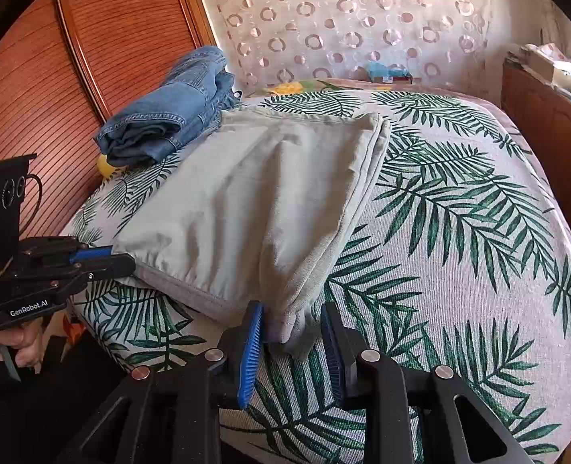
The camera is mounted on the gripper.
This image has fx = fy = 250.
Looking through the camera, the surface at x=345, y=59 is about one hundred sixty-three centimetres away.
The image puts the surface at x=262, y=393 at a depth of eleven centimetres.
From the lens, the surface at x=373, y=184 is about nineteen centimetres away.
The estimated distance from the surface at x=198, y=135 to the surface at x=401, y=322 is forty centimetres.
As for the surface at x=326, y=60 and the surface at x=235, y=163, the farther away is the surface at x=326, y=60.
